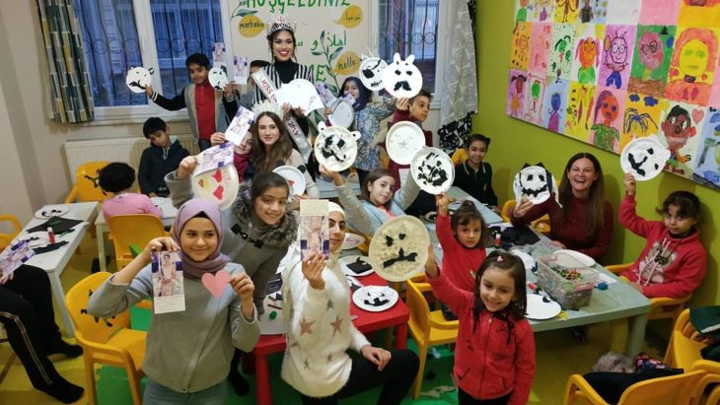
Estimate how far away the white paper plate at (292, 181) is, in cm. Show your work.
Edges: (282, 165), (302, 196)
Physical size ~ 23.6 cm
Size in the image = sqrt((302 - 282)**2 + (196 - 165)**2) = 37 px
Focal length ~ 490 px
Distance = focal length * physical size / size in the image = 490 * 23.6 / 37 = 312.5 cm
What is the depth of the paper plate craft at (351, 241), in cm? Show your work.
Edges: (343, 241), (364, 241)
Physical size ~ 13.2 cm
Size in the image = 364 - 343 = 21 px
Distance = focal length * physical size / size in the image = 490 * 13.2 / 21 = 308.0 cm
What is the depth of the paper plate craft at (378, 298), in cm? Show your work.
Edges: (352, 297), (399, 297)
Physical size ~ 24.1 cm
Size in the image = 399 - 352 = 47 px
Distance = focal length * physical size / size in the image = 490 * 24.1 / 47 = 251.3 cm
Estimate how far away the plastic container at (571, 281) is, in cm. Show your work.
Edges: (537, 281), (598, 281)
Physical size ~ 31.7 cm
Size in the image = 598 - 537 = 61 px
Distance = focal length * physical size / size in the image = 490 * 31.7 / 61 = 254.6 cm
